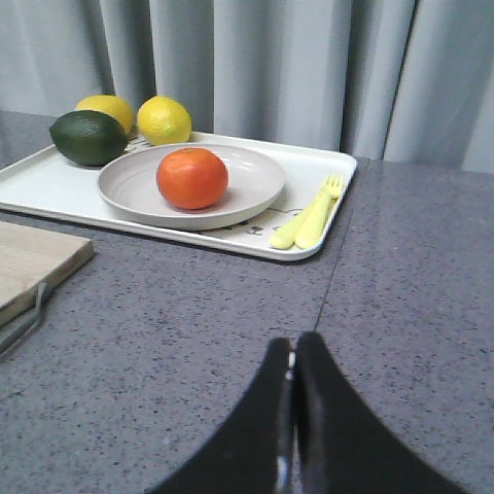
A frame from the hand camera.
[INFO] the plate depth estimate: 57.6 cm
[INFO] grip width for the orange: 7.0 cm
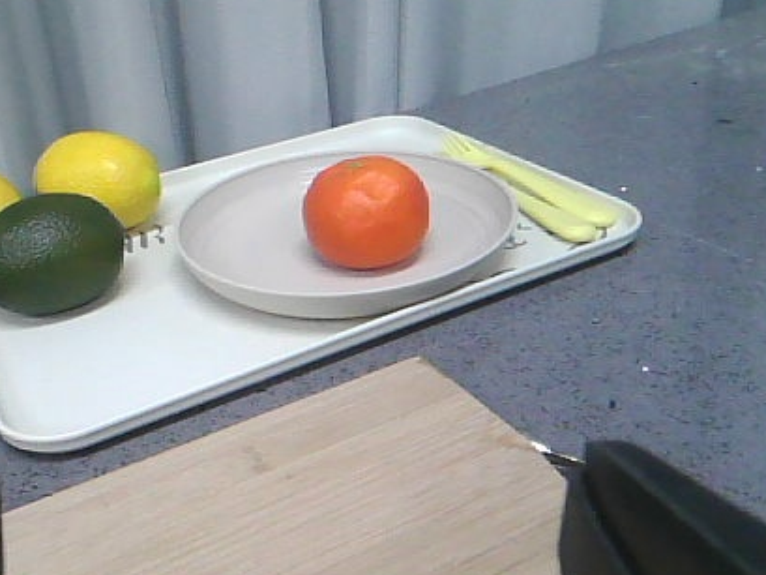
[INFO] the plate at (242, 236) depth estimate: 58.4 cm
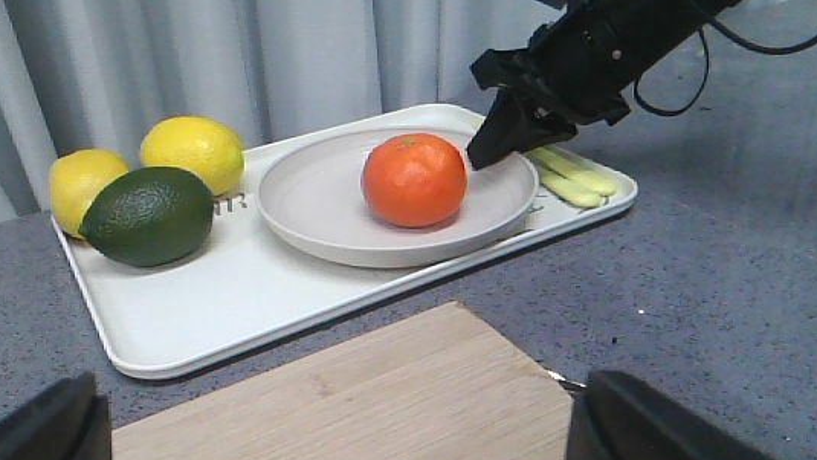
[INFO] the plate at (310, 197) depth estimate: 58.7 cm
